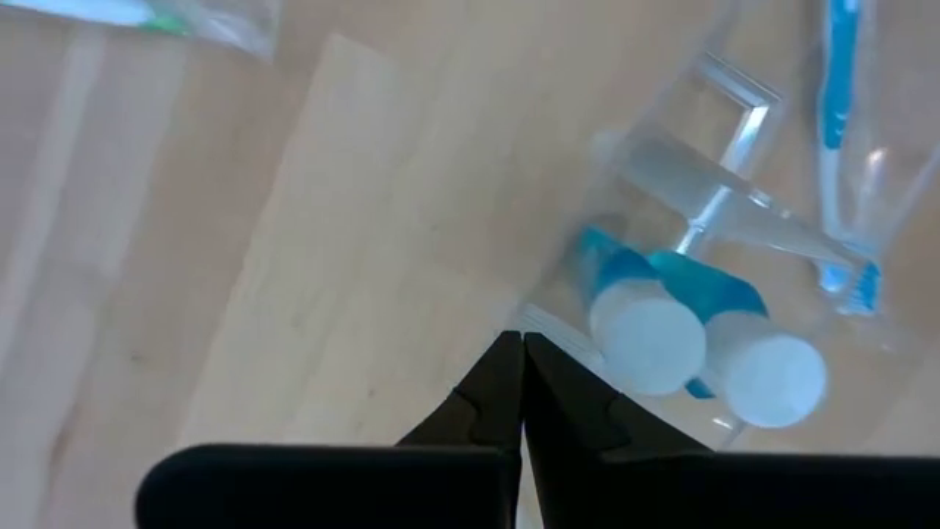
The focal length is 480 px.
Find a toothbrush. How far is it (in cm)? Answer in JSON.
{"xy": [837, 116], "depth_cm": 18.0}
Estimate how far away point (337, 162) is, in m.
0.194
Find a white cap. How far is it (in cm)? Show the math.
Pixel: (648, 331)
Opposite edges: (602, 352), (698, 319)
Size in pixels = √((698 − 602)² + (352 − 319)²) = 102 px
Real size ≈ 2.2 cm
Depth = focal length × real size ÷ size in pixels = 480 × 2.2 ÷ 102 = 10.4 cm
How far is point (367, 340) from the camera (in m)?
0.207
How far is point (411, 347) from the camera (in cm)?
20.7
